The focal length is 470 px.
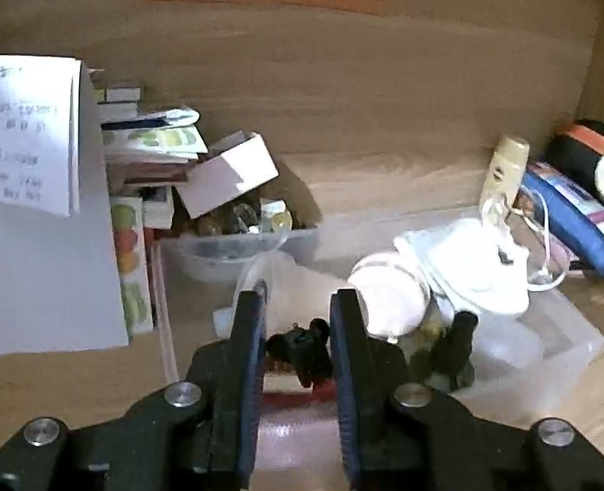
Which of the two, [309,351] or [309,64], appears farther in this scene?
[309,64]

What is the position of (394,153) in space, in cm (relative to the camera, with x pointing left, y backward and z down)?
(-9.4, -46.5, -9.2)

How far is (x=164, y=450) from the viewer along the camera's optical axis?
0.071 meters

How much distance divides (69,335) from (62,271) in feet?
0.182

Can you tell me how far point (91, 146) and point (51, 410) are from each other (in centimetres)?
17.2

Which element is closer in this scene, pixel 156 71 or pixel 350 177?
pixel 156 71

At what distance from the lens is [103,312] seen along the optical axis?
0.965ft

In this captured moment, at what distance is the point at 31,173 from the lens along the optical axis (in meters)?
0.179

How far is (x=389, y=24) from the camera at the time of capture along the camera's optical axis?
1.247 ft

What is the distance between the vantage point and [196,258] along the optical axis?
0.319 metres

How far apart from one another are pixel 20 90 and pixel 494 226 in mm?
280

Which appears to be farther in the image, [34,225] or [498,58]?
[498,58]

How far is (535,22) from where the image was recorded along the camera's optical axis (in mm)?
429

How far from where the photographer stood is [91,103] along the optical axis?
0.196m

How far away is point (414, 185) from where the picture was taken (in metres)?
0.499

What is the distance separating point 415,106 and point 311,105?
0.113m

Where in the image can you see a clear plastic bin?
[553, 341]

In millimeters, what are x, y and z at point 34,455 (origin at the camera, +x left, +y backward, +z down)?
(44, -64, 37)
